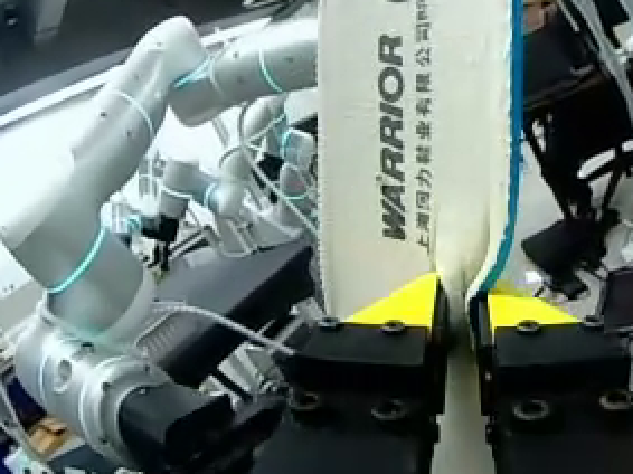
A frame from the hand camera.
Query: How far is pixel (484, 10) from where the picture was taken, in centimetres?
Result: 9.5 cm from the camera.
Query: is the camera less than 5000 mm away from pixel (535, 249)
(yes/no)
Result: yes
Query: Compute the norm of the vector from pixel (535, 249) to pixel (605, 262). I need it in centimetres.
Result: About 35.1 cm, straight-line.
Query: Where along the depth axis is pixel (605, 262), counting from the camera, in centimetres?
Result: It's roughly 169.8 cm from the lens.
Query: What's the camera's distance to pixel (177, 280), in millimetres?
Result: It's 2149 mm away.
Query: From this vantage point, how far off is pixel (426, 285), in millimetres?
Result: Estimated at 111 mm.
